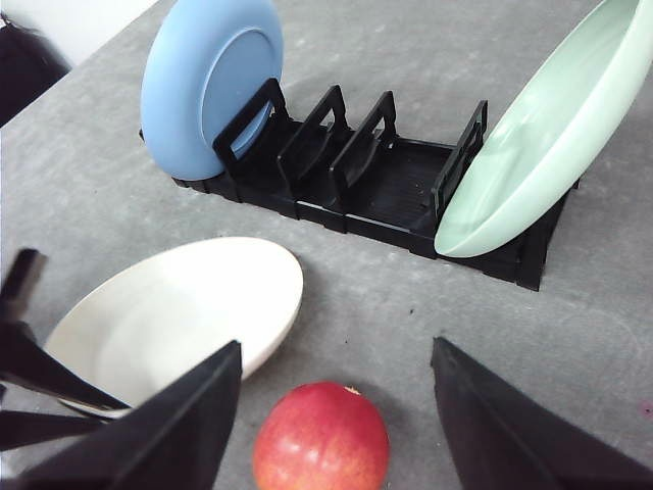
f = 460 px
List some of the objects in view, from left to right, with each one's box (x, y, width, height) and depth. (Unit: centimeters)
1. blue plate: [141, 0, 142, 181]; 38.2 cm
2. black dish rack: [174, 79, 394, 212]; 44.4 cm
3. red apple: [253, 382, 137, 108]; 24.9 cm
4. light green plate: [435, 0, 218, 257]; 32.2 cm

